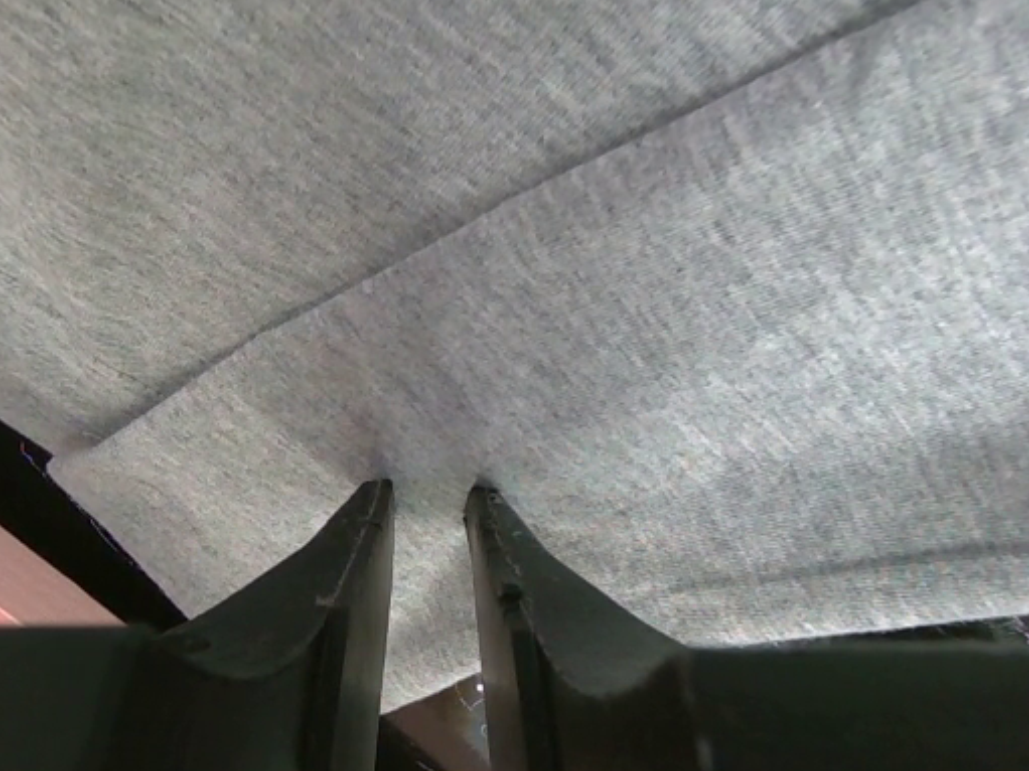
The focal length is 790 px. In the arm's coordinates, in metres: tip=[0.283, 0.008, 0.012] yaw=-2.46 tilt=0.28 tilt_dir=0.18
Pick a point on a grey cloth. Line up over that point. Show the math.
Grey cloth: pixel (669, 228)
Where the gripper would land: (431, 507)
Error right in the image ≈ 0.031 m
Error up in the image ≈ 0.064 m
Image right, in the arm's axes = (cos(yaw), sin(yaw)) = (cos(-2.46), sin(-2.46)) = (-0.777, -0.630)
Image up, in the arm's axes = (-sin(yaw), cos(yaw)) = (0.630, -0.777)
Move = error right · image right + error up · image up = 0.031 · (-0.777, -0.630) + 0.064 · (0.630, -0.777) = (0.016, -0.069) m
New position = tip + move = (0.283, 0.008) + (0.016, -0.069) = (0.299, -0.061) m
Length of the move = √(0.016² + (-0.069)²) = 0.071 m
Lined up before moving (within 0.02 m)? 0.071 ≥ 0.02, so no
